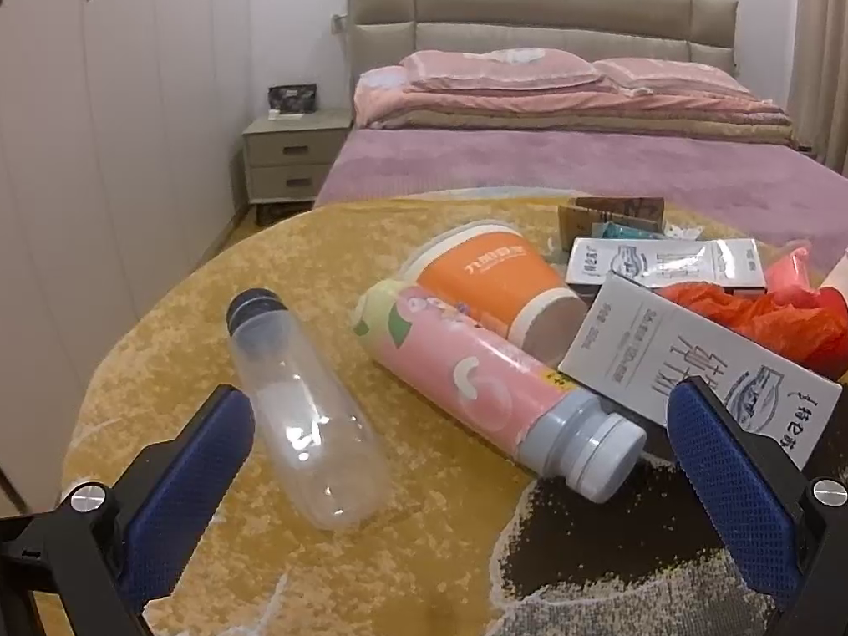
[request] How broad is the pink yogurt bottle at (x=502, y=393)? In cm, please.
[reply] 4.6
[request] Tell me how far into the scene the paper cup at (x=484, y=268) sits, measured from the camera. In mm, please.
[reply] 333
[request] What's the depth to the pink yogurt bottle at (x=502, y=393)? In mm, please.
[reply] 235
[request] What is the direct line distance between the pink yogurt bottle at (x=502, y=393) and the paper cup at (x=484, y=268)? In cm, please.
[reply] 11.3
